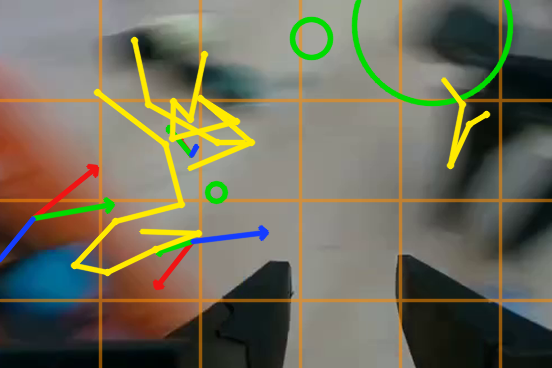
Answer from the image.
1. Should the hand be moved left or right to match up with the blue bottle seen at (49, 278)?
left
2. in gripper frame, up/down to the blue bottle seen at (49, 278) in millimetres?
down by 19 millimeters
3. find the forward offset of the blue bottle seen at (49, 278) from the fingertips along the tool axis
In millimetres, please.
24 millimeters
